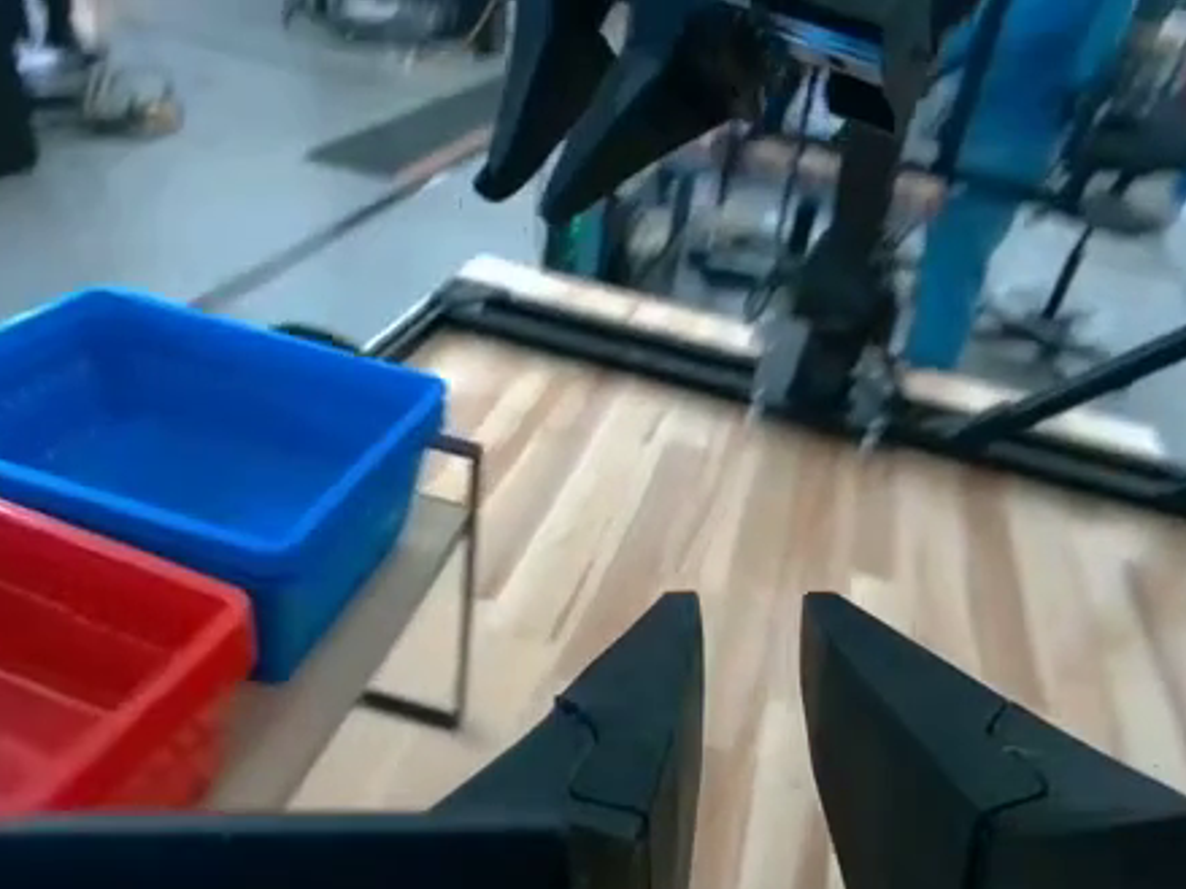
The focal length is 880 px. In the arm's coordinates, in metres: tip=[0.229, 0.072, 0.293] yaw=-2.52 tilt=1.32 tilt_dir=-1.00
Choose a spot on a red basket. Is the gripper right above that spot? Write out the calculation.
Red basket: pixel (33, 660)
Spot straight below the gripper: below the picture
Gap right in the picture ≈ -0.188 m
Gap up in the picture ≈ 0.110 m
Picture right, in the arm's axes = (cos(yaw), sin(yaw)) = (cos(-2.52), sin(-2.52)) = (-0.813, -0.582)
Picture up, in the arm's axes = (-sin(yaw), cos(yaw)) = (0.582, -0.813)
Move = gap right * picture right + gap up * picture up = -0.188 * (-0.813, -0.582) + 0.110 * (0.582, -0.813) = (0.217, 0.020) m
Target = tip + move = (0.229, 0.072) + (0.217, 0.020) = (0.446, 0.092) m
Distance to move = sqrt(0.217^2 + 0.020^2) = 0.218 m
Lined up (within 0.02 m)? 0.218 >= 0.02, so no
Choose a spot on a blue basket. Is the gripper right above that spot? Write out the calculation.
Blue basket: pixel (206, 436)
Spot straight below the gripper: below the picture
Gap right in the picture ≈ -0.192 m
Gap up in the picture ≈ 0.240 m
Picture right, in the arm's axes = (cos(yaw), sin(yaw)) = (cos(-2.52), sin(-2.52)) = (-0.813, -0.582)
Picture up, in the arm's axes = (-sin(yaw), cos(yaw)) = (0.582, -0.813)
Move = gap right * picture right + gap up * picture up = -0.192 * (-0.813, -0.582) + 0.240 * (0.582, -0.813) = (0.296, -0.083) m
Target = tip + move = (0.229, 0.072) + (0.296, -0.083) = (0.525, -0.011) m
Distance to move = sqrt(0.296^2 + (-0.083)^2) = 0.307 m
Lined up (within 0.02 m)? 0.307 >= 0.02, so no
